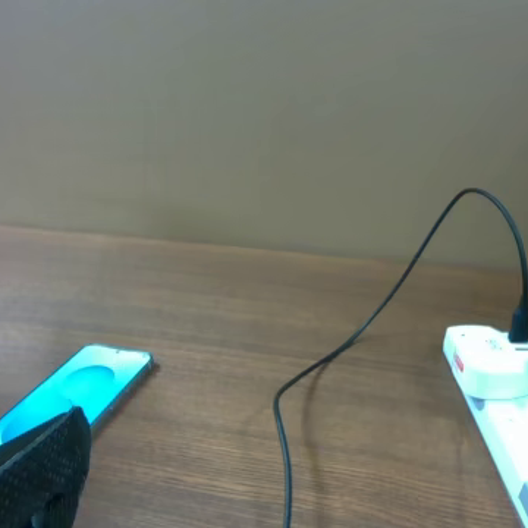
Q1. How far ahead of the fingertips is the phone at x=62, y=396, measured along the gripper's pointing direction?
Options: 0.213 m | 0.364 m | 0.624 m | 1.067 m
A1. 0.213 m

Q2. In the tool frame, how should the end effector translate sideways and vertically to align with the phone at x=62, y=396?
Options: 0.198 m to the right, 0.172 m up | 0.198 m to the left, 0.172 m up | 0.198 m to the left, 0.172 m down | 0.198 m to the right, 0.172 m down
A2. 0.198 m to the left, 0.172 m down

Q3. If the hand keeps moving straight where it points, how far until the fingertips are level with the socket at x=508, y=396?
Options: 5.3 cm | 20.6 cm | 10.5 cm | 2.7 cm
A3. 20.6 cm

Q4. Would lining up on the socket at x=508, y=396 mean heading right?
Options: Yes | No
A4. Yes

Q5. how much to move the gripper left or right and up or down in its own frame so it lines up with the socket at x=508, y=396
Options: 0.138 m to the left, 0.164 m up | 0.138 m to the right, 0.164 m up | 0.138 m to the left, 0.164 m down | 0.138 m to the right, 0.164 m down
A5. 0.138 m to the right, 0.164 m down

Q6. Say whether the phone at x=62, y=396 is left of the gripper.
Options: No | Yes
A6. Yes

